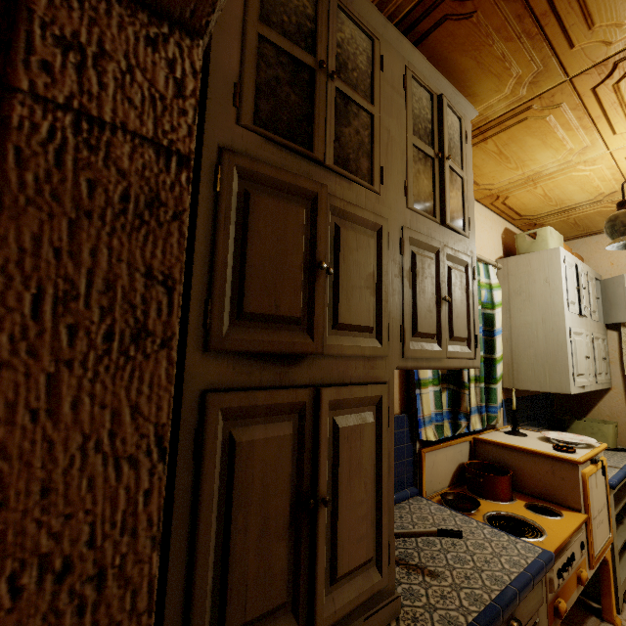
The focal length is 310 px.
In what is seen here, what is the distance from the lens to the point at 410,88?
1.26 meters

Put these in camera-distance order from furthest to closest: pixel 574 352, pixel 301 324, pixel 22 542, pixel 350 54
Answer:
1. pixel 574 352
2. pixel 350 54
3. pixel 301 324
4. pixel 22 542

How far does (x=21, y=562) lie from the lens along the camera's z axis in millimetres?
355

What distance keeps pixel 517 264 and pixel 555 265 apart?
0.26 meters

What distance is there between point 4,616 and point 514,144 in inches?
105

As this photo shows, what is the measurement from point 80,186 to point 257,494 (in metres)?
0.67

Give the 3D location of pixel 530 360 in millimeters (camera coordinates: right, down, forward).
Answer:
(1745, 380, 2510)

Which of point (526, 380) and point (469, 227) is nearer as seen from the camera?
point (469, 227)

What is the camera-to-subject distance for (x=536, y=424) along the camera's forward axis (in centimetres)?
304

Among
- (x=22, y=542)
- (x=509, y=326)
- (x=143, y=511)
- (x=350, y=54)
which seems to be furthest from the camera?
(x=509, y=326)

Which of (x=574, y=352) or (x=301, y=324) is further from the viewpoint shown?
(x=574, y=352)

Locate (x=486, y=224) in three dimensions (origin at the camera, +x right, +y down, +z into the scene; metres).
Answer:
(1.53, -0.78, 2.76)

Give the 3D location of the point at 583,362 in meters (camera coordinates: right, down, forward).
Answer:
(2.10, 0.38, 2.43)

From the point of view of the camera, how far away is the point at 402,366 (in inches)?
42.5

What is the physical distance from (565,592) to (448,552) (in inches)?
29.4

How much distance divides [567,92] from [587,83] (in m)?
0.07

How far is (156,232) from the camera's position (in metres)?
0.47

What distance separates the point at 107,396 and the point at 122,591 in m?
0.25

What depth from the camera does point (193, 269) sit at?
2.22ft

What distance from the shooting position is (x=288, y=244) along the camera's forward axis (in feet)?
2.61

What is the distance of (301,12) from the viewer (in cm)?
93

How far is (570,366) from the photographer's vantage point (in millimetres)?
2316

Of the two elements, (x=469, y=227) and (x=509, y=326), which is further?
(x=509, y=326)
